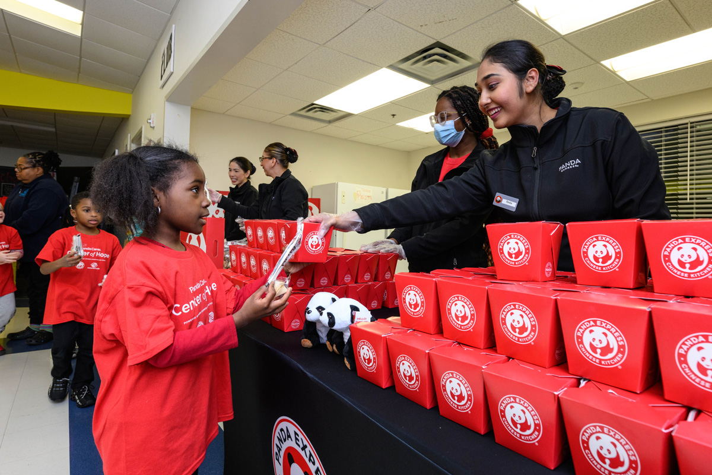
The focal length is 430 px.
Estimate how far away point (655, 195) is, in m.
0.774
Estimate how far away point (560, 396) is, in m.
0.551
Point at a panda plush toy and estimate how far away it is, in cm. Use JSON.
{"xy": [342, 323], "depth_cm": 90.8}
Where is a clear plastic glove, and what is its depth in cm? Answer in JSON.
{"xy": [337, 222], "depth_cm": 101.5}
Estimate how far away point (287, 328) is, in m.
1.129
